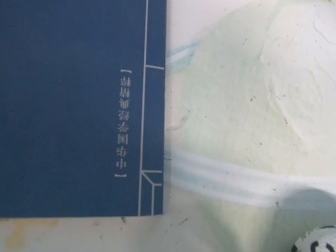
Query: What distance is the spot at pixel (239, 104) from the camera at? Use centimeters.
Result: 11.9
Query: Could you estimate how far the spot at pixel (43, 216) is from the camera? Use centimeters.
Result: 9.2
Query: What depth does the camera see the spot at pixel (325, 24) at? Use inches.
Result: 5.6
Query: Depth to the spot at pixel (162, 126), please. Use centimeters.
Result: 10.9
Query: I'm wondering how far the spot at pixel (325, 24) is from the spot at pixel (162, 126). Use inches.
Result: 5.3
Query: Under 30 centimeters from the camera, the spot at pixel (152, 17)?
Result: yes
